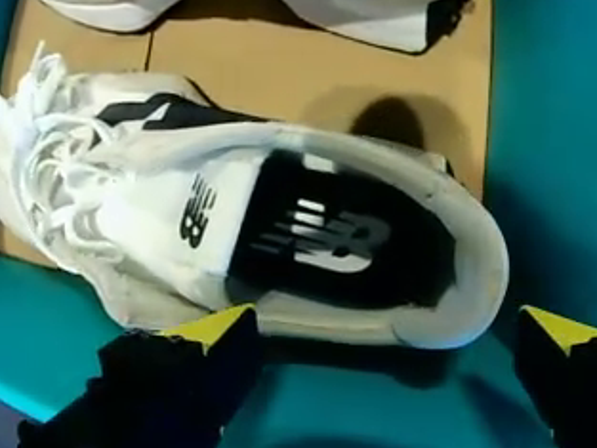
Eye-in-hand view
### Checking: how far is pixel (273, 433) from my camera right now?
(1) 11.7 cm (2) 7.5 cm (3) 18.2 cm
(1)

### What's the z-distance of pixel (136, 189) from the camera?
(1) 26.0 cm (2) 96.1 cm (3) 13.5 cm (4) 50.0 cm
(3)

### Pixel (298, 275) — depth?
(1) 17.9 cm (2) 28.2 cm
(1)

